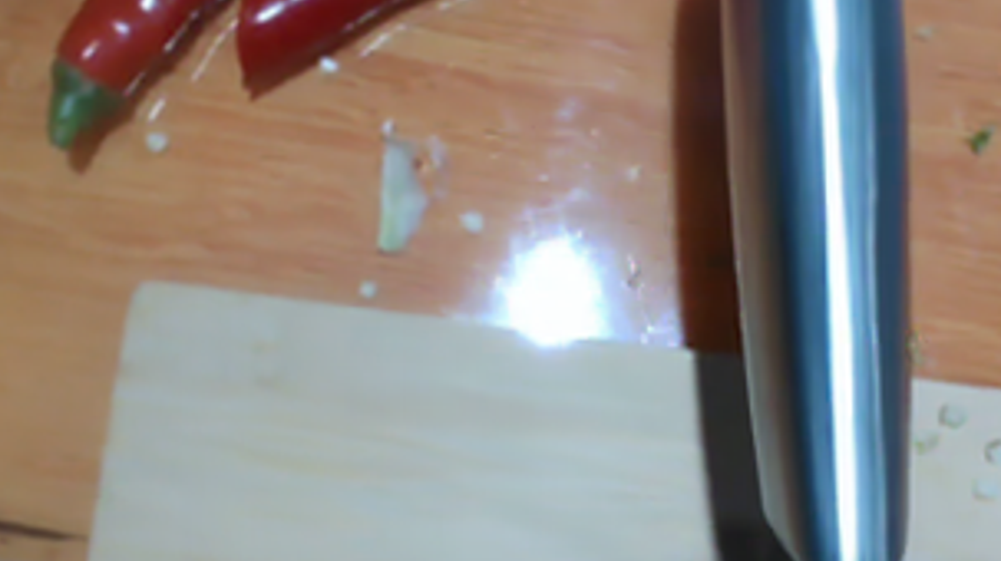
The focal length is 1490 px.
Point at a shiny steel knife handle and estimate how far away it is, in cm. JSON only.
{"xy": [814, 47], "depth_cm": 17.3}
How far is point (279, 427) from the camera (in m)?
0.268
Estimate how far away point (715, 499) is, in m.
0.268
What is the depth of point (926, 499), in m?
0.271
